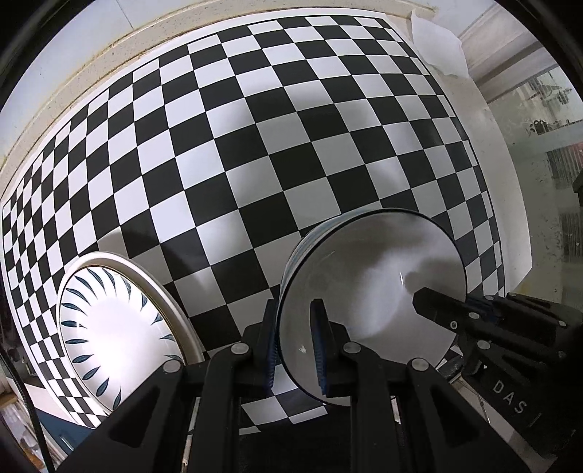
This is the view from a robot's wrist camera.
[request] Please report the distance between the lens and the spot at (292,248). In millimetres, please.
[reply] ~202mm
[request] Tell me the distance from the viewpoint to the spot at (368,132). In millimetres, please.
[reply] ~206mm
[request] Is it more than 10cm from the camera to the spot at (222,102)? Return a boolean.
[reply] True
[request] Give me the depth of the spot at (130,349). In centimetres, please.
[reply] ~17.0cm
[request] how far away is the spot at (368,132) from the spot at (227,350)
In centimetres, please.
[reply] ~23.4cm
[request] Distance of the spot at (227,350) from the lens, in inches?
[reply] ~3.0in
